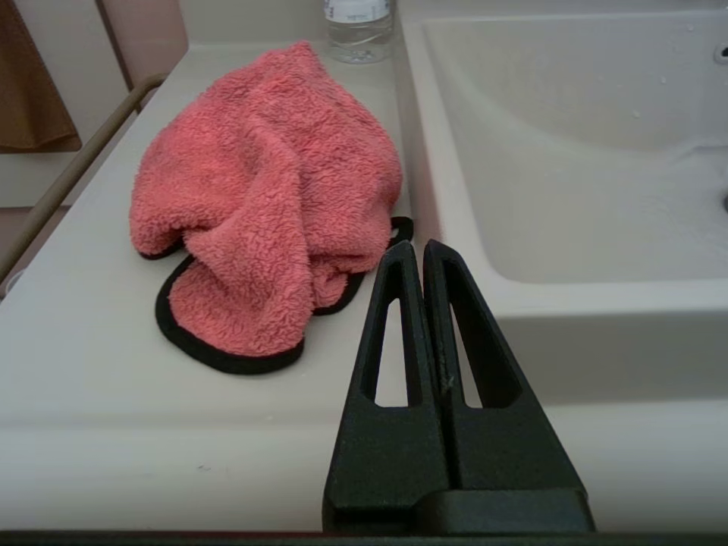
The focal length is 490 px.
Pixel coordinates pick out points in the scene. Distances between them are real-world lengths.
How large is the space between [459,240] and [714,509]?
13.9cm

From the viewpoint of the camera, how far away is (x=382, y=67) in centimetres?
49.3

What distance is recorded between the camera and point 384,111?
1.393 feet

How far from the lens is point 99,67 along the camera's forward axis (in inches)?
22.40

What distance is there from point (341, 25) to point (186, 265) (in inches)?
13.12

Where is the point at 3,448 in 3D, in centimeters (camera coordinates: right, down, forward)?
(-13.9, 6.8, 19.0)

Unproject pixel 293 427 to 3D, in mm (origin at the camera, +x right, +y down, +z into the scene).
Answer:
(-27, 60, 191)

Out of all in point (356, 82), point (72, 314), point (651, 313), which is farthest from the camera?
point (356, 82)

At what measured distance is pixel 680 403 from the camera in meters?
0.193

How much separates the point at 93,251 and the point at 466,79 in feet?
1.101

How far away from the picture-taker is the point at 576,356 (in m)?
0.178

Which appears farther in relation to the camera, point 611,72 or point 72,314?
point 611,72

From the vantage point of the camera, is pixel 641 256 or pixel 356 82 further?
pixel 356 82

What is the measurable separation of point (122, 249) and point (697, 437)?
295mm

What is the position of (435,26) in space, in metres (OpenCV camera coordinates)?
(0.062, -0.214, 0.425)

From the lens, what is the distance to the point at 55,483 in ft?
0.595

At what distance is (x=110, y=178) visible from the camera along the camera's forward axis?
337mm

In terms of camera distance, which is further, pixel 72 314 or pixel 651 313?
pixel 72 314

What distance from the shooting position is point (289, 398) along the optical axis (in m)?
0.206

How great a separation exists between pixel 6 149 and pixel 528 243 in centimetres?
67.0

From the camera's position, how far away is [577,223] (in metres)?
0.385

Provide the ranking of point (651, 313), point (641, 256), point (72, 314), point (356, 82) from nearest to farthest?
point (651, 313) < point (72, 314) < point (641, 256) < point (356, 82)

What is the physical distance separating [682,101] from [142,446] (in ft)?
1.670
